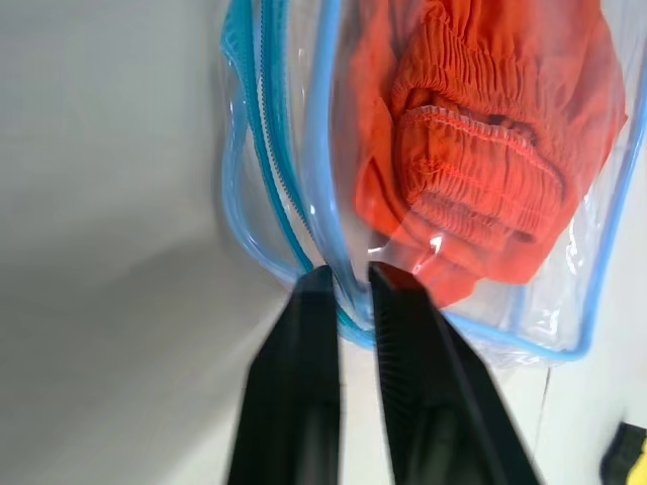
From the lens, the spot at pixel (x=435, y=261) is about 0.140 meters away.
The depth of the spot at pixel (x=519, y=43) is 0.138 meters.
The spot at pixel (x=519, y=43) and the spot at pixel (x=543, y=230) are 0.069 meters apart.
